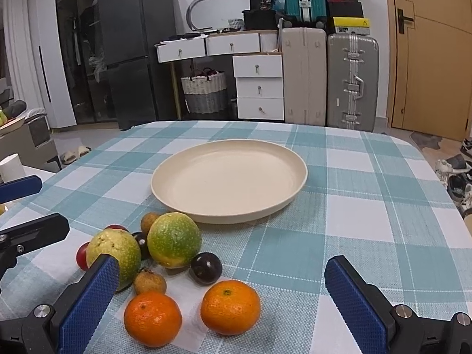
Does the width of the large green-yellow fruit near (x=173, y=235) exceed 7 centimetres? no
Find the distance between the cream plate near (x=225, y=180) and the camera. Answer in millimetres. approx. 363 millimetres
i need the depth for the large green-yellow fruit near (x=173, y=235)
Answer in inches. approx. 8.2 inches
